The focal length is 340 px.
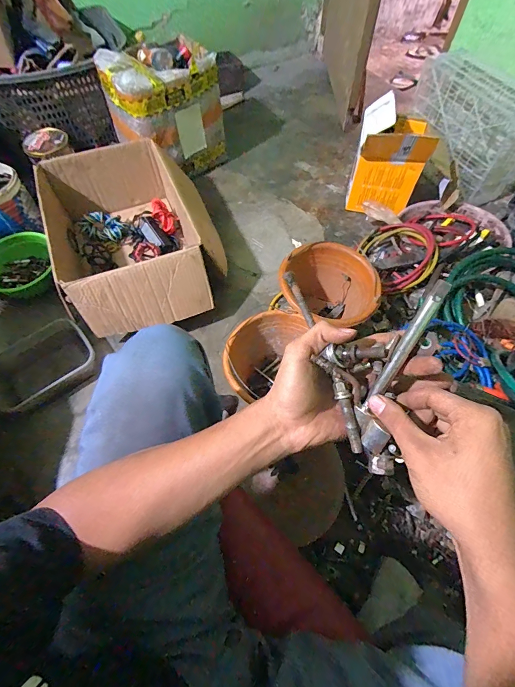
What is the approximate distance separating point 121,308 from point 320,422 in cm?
67.2

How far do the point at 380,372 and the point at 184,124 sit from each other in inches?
44.06

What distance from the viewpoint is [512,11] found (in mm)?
1010

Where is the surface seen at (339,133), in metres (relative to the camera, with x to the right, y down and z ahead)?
(0.334, -0.859, 1.382)

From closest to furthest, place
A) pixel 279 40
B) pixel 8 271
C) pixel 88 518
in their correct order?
pixel 88 518, pixel 8 271, pixel 279 40

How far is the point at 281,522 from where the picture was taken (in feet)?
2.395

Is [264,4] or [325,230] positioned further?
[264,4]

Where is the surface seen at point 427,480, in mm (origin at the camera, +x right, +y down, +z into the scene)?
(125, 101, 249)

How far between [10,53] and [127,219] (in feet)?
1.955

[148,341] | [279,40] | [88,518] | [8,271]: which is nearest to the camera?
[88,518]

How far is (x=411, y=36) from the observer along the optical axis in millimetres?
1868

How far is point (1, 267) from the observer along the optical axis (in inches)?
38.63

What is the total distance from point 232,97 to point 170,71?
60.1cm

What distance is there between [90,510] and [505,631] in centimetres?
31.7

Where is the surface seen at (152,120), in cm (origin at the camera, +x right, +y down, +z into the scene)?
(-31.4, -66.4, 100.8)

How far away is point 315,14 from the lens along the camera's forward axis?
1575 millimetres

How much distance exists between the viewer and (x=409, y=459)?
261 millimetres

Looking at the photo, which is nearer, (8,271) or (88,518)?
(88,518)

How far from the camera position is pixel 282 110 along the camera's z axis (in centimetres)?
146.6

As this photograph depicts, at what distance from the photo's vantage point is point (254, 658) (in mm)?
393

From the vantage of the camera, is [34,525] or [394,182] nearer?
[34,525]

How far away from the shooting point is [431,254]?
941 millimetres

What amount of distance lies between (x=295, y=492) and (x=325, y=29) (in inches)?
77.04
